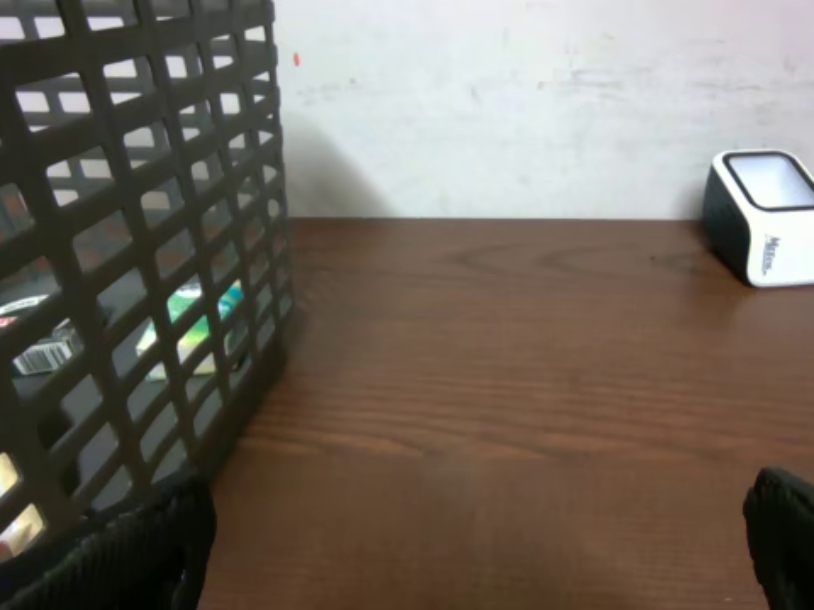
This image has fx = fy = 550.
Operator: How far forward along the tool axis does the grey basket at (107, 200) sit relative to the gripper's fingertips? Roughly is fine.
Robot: ~0.12 metres
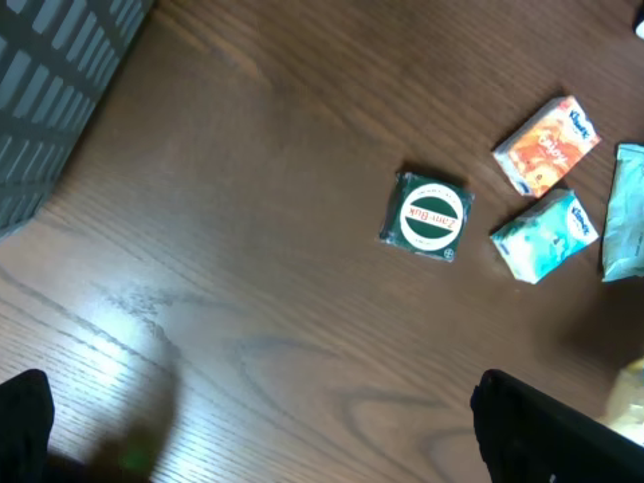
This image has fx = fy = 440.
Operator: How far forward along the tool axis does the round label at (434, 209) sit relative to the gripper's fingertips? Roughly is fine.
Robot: ~0.27 metres
